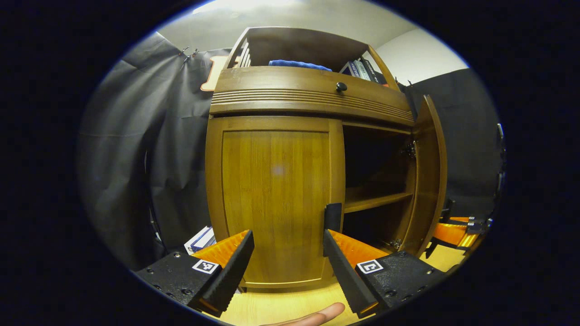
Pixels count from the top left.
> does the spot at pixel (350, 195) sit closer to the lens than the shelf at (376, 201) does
no
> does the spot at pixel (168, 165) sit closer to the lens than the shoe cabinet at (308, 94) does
no
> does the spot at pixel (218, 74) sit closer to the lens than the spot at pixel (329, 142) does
no
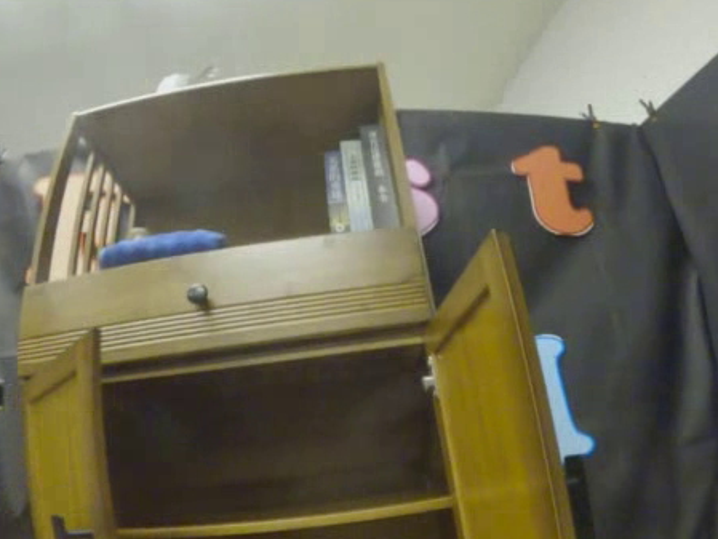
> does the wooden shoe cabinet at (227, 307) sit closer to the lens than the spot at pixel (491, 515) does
no
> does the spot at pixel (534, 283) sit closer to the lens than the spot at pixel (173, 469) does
no
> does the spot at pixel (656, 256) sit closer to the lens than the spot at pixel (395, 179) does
no
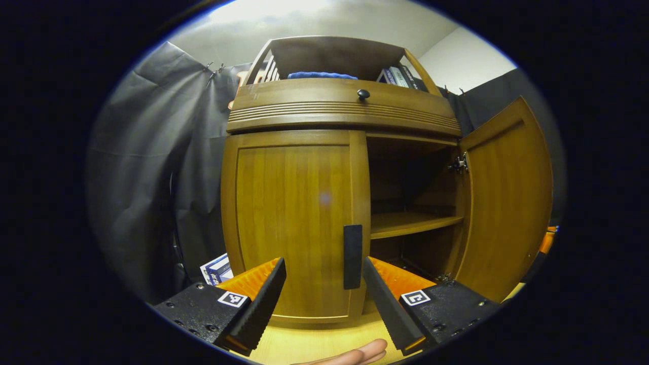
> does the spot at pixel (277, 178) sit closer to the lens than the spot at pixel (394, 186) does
yes
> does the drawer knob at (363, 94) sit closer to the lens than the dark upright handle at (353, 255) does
no
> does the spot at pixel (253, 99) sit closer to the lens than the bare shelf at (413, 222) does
yes
